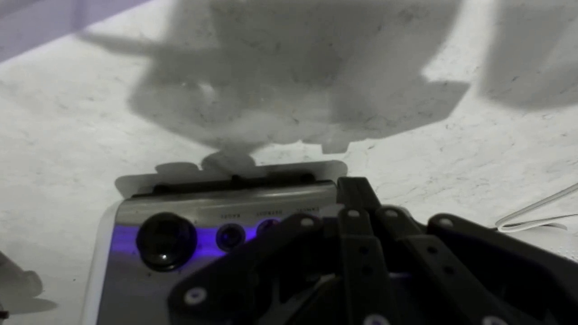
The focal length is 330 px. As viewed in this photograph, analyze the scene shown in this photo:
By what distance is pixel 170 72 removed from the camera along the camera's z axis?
14.4cm

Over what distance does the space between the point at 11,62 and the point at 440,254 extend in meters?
0.17

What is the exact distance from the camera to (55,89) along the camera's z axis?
0.468ft

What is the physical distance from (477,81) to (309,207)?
115 millimetres

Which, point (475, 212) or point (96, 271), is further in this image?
point (475, 212)

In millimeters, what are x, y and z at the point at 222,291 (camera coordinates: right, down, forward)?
(-18, 33, 87)

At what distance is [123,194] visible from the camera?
23.2 centimetres

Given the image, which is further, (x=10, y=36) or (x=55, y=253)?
(x=55, y=253)

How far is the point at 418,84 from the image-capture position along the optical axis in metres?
0.17

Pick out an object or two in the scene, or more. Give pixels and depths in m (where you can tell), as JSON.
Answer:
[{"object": "defrost button", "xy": [267, 226]}, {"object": "bagel button", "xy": [230, 237], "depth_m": 0.186}, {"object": "large black knob", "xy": [166, 241], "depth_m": 0.168}]

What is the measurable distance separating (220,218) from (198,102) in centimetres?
7.0

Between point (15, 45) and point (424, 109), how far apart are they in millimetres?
190

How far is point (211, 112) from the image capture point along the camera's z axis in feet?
0.56

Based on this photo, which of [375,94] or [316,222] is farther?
[375,94]

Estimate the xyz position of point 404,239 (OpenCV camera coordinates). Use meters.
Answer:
(0.035, 0.024, 0.104)

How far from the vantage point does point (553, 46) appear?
0.508ft

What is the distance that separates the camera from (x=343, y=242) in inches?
3.99

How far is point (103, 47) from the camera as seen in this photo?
0.421ft
